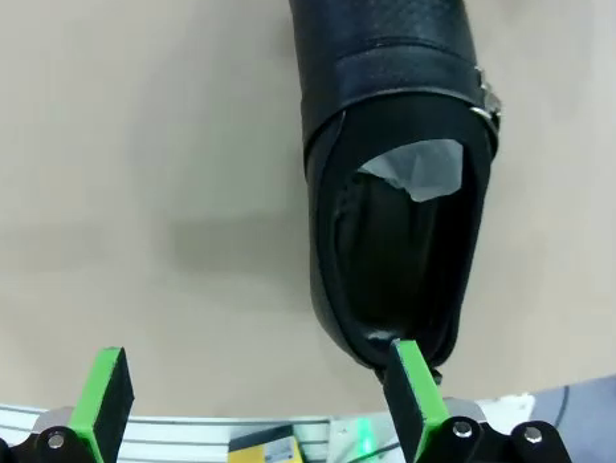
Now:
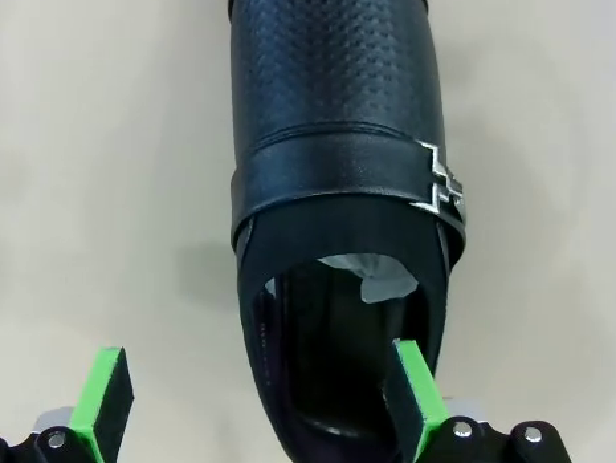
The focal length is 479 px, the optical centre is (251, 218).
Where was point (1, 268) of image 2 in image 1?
out of view
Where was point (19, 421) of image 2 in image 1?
out of view
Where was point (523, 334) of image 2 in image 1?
[85, 254]
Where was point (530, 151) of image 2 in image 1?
[52, 82]
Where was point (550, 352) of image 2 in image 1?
[120, 274]
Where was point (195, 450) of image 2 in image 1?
out of view
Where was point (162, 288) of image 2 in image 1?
out of view
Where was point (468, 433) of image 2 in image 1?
on the gripper
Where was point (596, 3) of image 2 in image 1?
out of view
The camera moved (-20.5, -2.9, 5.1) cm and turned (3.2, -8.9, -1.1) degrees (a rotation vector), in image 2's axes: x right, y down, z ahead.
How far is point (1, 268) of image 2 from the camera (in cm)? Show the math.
In image 1: out of view, so can't triangulate
Depth by eye ~ 26.9 cm
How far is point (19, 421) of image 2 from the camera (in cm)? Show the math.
In image 1: out of view, so can't triangulate
Depth by eye ~ 30.2 cm
